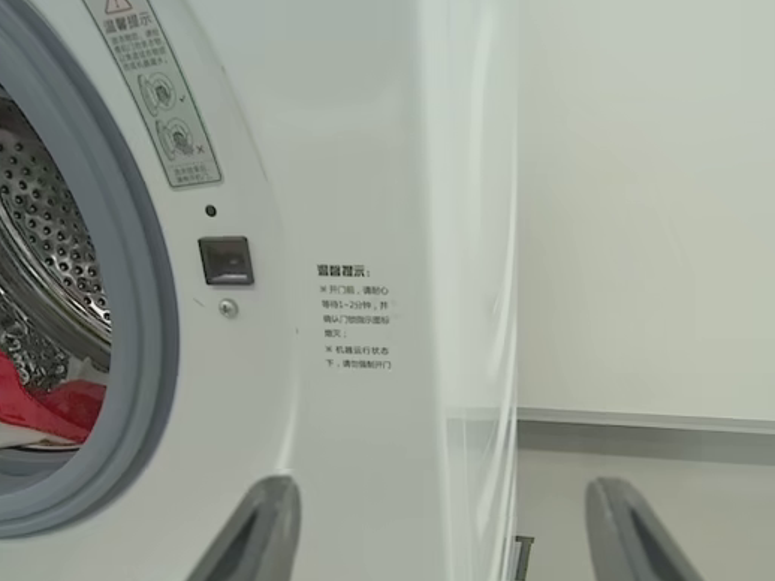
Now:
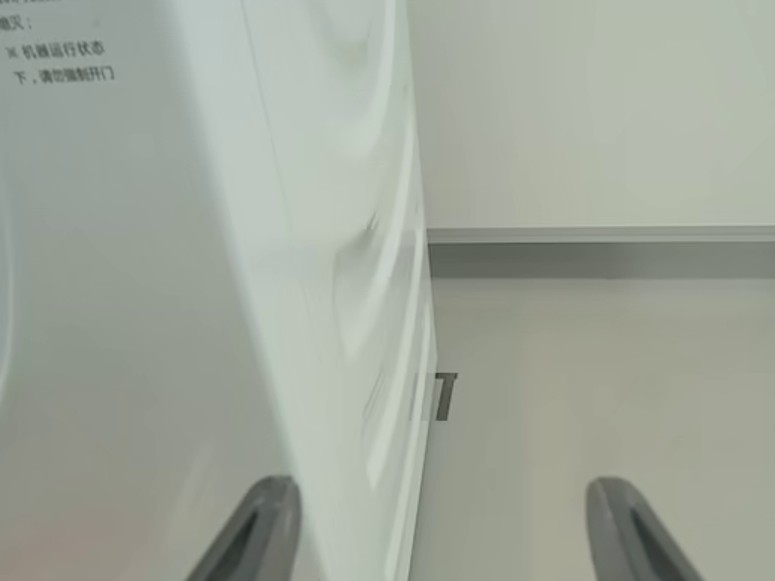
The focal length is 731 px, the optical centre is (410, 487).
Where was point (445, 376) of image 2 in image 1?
[523, 539]
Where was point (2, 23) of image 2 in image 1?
[327, 332]
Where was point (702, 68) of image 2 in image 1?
[760, 294]
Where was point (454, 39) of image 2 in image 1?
[548, 261]
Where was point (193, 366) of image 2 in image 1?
[395, 547]
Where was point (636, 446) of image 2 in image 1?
out of view
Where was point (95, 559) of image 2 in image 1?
out of view
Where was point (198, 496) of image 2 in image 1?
out of view
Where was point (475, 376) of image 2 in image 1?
[550, 540]
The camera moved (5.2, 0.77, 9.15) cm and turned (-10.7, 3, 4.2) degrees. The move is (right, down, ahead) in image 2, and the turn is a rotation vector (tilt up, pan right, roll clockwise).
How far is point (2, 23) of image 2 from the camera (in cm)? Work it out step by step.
In image 1: (327, 332)
Lens distortion: small
Corrected for the turn = (327, 332) rotated by (10.7, -3, -4.2) degrees = (265, 188)
Shift in x = 265 - 2 = 263 px
Pixels from centre = 265 - 410 = -145 px
Depth = (focal length * move right - pixels from centre * move ahead) / shift = (731 * 5.2 - (-145) * 9.15) / 263 = (3801.2 - (-1326.75)) / 263 = 5127.95 / 263 = 19.5 cm
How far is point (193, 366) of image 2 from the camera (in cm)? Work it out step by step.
In image 1: (395, 547)
Lens distortion: small
Corrected for the turn = (395, 547) rotated by (10.7, -3, -4.2) degrees = (356, 413)
Shift in x = 356 - 193 = 163 px
Pixels from centre = 356 - 410 = -54 px
Depth = (focal length * move right - pixels from centre * move ahead) / shift = (731 * 5.2 - (-54) * 9.15) / 163 = (3801.2 - (-494.1)) / 163 = 4295.3 / 163 = 26.4 cm
